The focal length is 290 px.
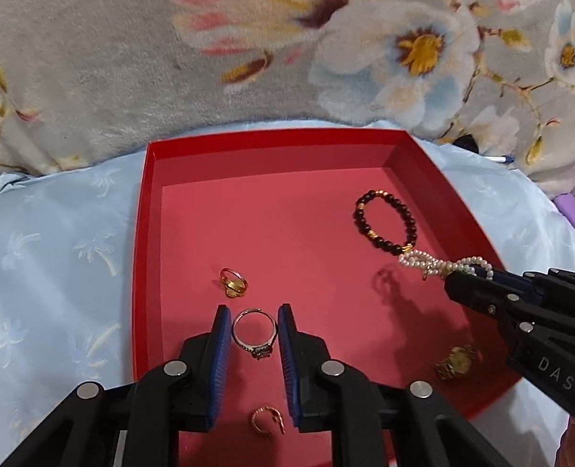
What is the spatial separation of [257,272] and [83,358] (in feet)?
0.446

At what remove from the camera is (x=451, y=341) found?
0.599 ft

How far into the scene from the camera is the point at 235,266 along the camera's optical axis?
0.201 meters

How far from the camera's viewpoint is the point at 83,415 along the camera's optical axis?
0.151 ft

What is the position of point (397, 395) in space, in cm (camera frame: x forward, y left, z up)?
(6.9, -3.2, -4.5)

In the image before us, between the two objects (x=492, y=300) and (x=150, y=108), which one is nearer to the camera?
(x=492, y=300)

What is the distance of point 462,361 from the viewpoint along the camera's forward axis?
159mm

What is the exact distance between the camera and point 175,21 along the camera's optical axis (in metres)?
0.200

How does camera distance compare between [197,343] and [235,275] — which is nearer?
[197,343]

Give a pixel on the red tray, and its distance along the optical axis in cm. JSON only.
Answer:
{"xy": [433, 195], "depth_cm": 24.0}

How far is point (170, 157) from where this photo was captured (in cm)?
22.0

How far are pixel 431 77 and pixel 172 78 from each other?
0.300m

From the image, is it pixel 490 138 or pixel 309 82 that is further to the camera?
pixel 490 138

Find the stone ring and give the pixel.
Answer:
[254, 332]

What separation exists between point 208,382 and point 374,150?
0.261 m

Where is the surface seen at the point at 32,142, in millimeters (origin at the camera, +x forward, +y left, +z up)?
(241, 305, 114)

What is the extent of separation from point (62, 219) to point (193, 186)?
0.132 meters

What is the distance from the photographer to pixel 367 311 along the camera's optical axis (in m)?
0.192

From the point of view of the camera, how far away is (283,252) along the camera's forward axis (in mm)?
213
